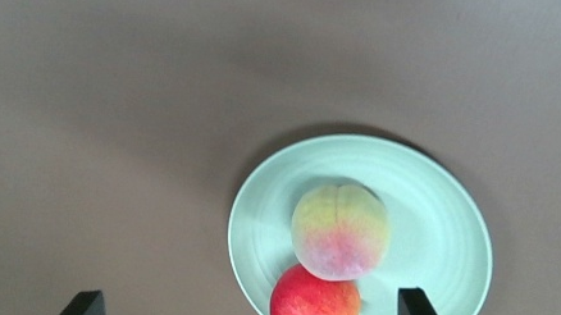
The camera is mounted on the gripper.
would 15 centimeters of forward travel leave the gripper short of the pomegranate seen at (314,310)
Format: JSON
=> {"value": true}
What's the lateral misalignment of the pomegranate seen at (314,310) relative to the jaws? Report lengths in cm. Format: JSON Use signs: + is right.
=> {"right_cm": 3.7}
